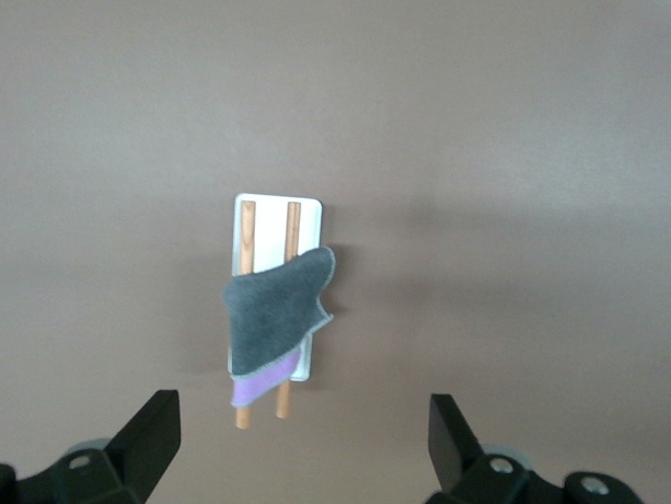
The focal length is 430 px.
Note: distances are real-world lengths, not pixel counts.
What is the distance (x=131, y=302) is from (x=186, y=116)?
248 mm

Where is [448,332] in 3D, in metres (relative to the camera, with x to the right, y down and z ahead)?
(0.149, 0.107, 0.562)

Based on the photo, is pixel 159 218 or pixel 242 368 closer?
pixel 242 368

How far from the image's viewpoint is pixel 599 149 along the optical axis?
0.527m

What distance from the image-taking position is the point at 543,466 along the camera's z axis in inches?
23.43

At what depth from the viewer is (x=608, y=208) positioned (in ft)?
1.765

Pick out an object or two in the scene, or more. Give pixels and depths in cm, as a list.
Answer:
- towel [275,312]: 43.4 cm
- rack [269,213]: 52.6 cm

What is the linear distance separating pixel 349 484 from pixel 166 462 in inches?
20.92

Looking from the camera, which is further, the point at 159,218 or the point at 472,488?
the point at 159,218

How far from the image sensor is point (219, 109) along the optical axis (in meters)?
0.512

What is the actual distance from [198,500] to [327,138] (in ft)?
1.747

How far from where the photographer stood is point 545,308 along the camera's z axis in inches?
21.97

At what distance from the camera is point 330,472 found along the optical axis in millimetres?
592

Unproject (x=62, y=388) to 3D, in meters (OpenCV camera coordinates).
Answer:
(-0.370, 0.185, 0.566)

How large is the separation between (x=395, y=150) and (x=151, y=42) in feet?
1.042

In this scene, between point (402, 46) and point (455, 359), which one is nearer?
point (402, 46)

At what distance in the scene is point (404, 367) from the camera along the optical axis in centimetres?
56.9

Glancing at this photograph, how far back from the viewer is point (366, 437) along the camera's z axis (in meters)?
0.584
